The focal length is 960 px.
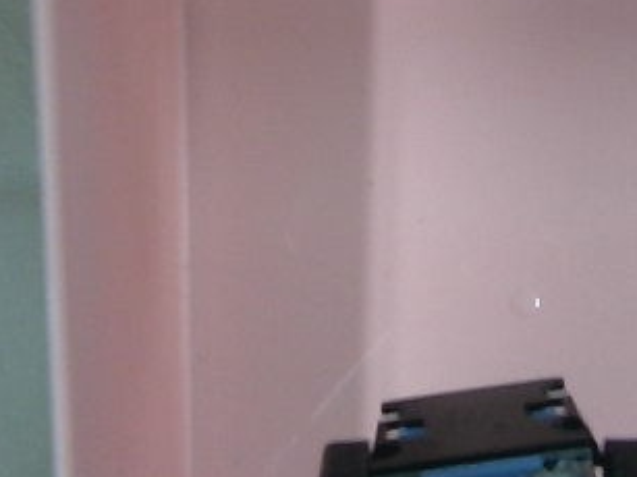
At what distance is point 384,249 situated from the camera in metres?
0.305

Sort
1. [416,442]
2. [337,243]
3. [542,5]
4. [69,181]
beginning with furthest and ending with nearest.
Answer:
[337,243] → [542,5] → [69,181] → [416,442]

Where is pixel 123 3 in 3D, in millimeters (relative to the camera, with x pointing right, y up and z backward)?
(-49, 60, -246)

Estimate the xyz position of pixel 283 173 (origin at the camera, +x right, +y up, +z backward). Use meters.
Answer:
(-0.011, 0.020, -0.301)

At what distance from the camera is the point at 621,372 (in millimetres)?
310

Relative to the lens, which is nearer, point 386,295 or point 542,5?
point 542,5

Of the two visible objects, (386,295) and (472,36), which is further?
(386,295)

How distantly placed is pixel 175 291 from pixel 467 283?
9.2 cm

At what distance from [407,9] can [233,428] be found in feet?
0.475

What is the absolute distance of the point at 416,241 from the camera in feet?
0.997

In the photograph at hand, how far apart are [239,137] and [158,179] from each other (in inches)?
1.10

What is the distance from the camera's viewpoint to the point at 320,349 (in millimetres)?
313

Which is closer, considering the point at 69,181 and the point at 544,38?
the point at 69,181

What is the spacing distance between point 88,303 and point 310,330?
0.095 meters

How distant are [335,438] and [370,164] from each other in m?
0.090

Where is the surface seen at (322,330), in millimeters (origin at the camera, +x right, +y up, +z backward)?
(2, -29, -312)

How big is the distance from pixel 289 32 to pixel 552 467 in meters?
0.184

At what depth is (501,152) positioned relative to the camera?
0.296 m

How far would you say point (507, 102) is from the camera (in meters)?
0.292

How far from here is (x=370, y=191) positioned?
0.987 ft

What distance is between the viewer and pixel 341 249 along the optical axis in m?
0.306

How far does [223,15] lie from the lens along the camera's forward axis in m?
0.290

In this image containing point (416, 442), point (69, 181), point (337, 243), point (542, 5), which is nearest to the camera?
point (416, 442)
